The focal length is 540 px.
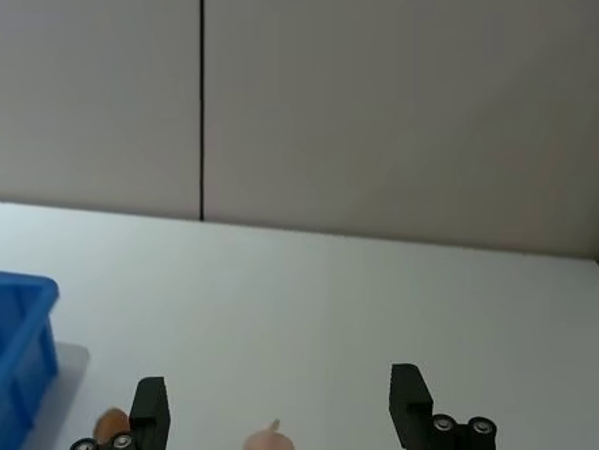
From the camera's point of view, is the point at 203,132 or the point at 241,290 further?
the point at 203,132

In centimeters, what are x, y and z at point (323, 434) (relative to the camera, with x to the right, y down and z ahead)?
(1.6, 14.1, 35.3)

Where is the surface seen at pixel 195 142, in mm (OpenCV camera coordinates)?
(-104, -82, 533)

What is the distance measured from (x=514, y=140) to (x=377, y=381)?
0.900ft

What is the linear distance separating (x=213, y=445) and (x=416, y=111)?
34.6 cm

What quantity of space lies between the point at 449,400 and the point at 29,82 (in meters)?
0.470

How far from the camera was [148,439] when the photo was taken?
0.145 metres

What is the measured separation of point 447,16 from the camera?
470 mm

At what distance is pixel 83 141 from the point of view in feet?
1.753

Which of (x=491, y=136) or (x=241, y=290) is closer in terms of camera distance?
(x=241, y=290)

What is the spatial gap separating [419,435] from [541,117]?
43.8 centimetres

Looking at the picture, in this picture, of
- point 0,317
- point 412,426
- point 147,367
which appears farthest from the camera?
point 147,367

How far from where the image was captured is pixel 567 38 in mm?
477

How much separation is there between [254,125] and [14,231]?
0.262m

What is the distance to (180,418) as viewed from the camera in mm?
352

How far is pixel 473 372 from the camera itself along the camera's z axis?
1.376ft

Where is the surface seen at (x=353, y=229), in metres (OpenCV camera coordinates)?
(0.057, 0.006, 0.580)

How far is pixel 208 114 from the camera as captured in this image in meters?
0.518

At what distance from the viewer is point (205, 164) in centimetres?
54.5

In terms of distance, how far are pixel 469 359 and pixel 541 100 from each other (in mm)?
246

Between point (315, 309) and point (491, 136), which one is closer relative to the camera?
point (315, 309)

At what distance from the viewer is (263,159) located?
540 millimetres

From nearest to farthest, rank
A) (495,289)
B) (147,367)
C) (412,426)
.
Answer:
(412,426) → (147,367) → (495,289)
